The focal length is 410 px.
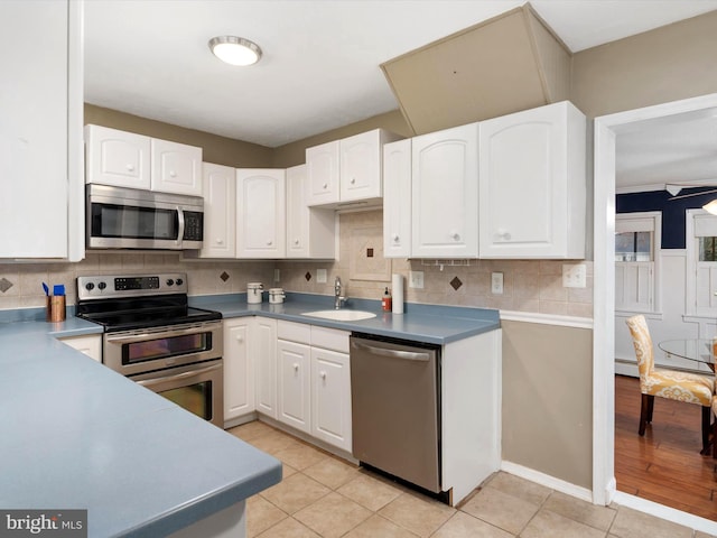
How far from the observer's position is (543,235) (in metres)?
2.08

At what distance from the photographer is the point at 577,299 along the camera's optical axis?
230 cm

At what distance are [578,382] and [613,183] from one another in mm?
1133

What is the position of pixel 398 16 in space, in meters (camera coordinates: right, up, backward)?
(0.19, 1.20, -1.96)

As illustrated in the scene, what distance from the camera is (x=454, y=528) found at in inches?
80.0

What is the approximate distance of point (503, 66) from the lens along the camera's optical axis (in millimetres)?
2141

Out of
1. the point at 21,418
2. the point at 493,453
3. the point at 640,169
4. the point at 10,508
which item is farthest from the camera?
the point at 640,169

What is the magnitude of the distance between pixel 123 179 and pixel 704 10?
3.40m

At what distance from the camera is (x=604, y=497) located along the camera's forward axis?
2.21 metres

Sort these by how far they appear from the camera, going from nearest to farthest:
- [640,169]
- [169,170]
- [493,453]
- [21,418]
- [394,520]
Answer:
[21,418]
[394,520]
[493,453]
[169,170]
[640,169]

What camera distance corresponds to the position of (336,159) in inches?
121

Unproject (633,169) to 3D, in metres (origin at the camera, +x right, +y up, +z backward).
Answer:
(3.09, 1.11, -4.62)

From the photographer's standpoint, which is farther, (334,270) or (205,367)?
(334,270)

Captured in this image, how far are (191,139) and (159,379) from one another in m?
2.05

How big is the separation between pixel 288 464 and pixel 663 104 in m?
2.91

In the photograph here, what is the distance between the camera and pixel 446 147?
7.97 feet

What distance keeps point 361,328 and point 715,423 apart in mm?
2482

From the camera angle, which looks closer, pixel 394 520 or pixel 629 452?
pixel 394 520

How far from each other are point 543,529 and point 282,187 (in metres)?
3.01

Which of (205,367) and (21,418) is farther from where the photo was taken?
(205,367)

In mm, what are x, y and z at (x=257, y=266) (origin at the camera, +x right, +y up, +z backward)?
(-1006, 28, -4086)

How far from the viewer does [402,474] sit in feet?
7.57

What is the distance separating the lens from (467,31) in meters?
2.07
